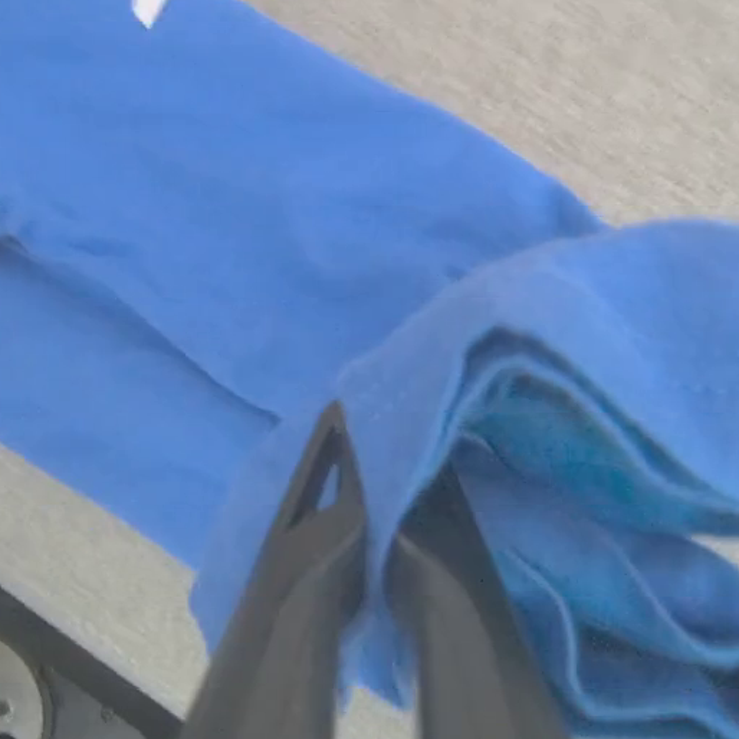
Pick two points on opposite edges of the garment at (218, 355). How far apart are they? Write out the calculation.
Actual size ≈ 15.1 cm
Opposite edges: (139, 530), (350, 68)
Apparent size = √((350 − 139)² + (530 − 68)²) = 508 px
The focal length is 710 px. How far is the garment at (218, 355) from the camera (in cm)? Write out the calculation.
Depth = focal length × actual size ÷ apparent size = 710 × 15.1 ÷ 508 = 21.1 cm
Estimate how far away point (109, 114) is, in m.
0.21
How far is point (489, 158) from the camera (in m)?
0.19
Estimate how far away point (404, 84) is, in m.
0.21
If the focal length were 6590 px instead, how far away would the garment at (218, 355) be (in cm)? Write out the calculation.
Depth = focal length × actual size ÷ apparent size = 6590 × 15.1 ÷ 508 = 195.9 cm
